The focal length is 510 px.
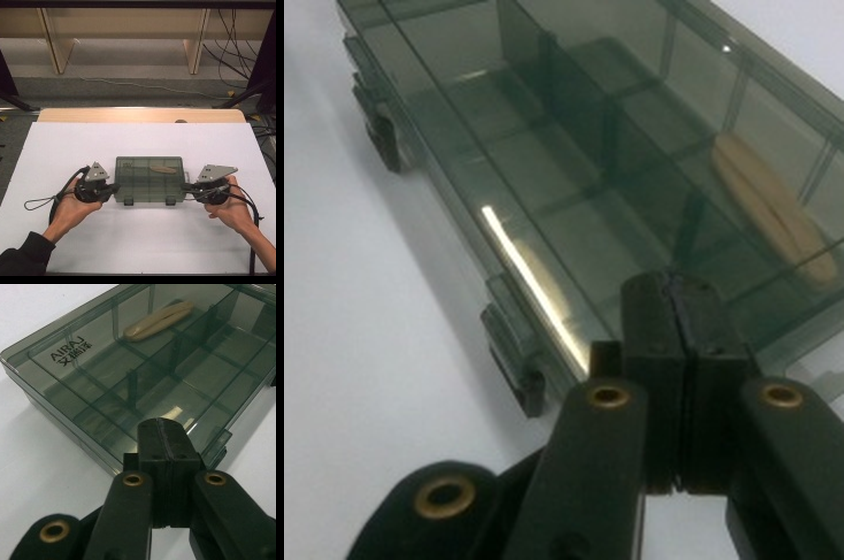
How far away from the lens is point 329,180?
212 mm

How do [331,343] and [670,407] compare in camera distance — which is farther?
[331,343]

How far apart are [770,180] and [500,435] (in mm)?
144

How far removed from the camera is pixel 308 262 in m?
0.190

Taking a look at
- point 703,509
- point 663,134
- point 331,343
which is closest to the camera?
point 703,509

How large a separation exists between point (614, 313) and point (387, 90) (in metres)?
0.112

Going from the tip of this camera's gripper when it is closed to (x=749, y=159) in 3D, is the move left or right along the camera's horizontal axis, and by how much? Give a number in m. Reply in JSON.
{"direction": "right", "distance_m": 0.059}

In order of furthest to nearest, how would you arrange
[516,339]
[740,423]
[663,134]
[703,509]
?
1. [663,134]
2. [703,509]
3. [516,339]
4. [740,423]

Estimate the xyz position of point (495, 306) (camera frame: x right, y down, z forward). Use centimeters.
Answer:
(-1.7, 0.7, 13.0)

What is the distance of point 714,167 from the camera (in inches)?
8.33

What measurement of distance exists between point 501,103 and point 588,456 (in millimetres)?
207

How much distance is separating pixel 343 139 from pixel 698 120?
0.512 feet

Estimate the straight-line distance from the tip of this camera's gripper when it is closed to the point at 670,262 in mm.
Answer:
79

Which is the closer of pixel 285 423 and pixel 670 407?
pixel 670 407

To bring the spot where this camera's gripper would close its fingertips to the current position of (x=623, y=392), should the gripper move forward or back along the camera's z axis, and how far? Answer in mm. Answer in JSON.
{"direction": "back", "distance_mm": 38}

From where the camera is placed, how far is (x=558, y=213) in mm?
201

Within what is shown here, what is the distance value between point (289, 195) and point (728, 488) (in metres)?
0.197

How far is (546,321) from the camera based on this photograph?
0.113 metres

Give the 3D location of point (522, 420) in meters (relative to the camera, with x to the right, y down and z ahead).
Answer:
(-0.012, 0.043, 0.157)

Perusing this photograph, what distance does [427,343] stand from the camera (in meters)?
0.172

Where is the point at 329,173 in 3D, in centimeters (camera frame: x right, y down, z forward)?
(-9.4, -4.3, 21.4)

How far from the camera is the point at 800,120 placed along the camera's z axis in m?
0.183

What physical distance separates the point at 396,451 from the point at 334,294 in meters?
0.062

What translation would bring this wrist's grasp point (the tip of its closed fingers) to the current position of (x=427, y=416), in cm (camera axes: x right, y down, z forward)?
(-6.1, 3.3, 4.7)

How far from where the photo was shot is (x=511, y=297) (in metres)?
0.129

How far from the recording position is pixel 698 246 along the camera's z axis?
0.188 meters
